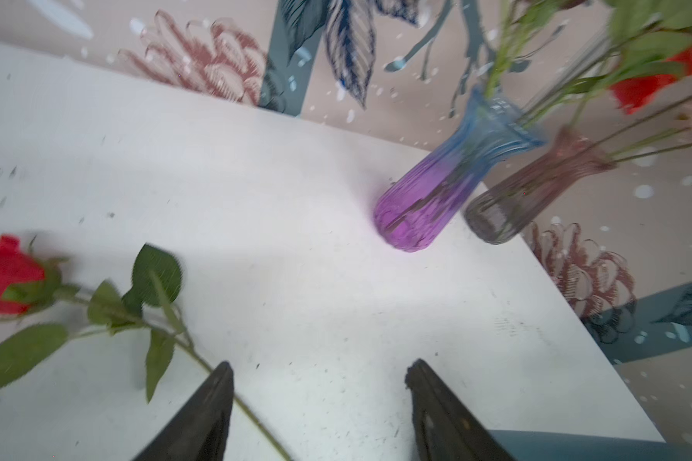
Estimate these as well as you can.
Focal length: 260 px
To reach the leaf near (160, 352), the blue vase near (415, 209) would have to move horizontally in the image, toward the left.
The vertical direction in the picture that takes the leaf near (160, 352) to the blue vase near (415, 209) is up.
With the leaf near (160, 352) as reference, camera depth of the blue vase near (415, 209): farther.
